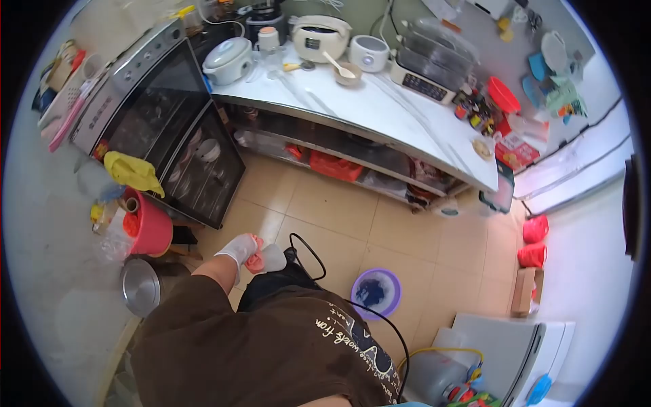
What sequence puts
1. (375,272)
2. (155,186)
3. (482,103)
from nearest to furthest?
1. (155,186)
2. (482,103)
3. (375,272)

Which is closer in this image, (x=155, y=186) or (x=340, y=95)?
(x=155, y=186)

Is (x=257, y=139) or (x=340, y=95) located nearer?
(x=340, y=95)

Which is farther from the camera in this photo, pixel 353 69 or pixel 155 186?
pixel 353 69

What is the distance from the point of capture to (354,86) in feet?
2.651

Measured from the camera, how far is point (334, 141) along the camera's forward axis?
3.623ft

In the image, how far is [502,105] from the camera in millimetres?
663

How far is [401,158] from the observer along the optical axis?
1.102 metres

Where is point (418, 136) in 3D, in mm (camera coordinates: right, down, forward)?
(405, -297, 773)

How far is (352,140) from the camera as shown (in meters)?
1.078

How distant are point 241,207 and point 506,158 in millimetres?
1812

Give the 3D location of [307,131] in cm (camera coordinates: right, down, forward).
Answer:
(-8.0, -42.0, 109.7)

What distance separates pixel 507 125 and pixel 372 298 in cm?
133.5

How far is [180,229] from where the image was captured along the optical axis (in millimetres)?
1111

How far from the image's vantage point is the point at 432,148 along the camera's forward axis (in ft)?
2.495

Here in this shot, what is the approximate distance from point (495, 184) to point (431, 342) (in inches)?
47.16

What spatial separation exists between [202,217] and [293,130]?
774 mm

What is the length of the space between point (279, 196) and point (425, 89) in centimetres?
116.2

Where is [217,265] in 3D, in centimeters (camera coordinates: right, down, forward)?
(-20.5, 11.4, 35.9)

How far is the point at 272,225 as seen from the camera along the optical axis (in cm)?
143.2

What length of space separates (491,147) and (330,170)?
970 millimetres

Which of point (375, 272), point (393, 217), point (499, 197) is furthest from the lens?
point (393, 217)

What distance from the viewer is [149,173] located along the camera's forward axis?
0.512 meters
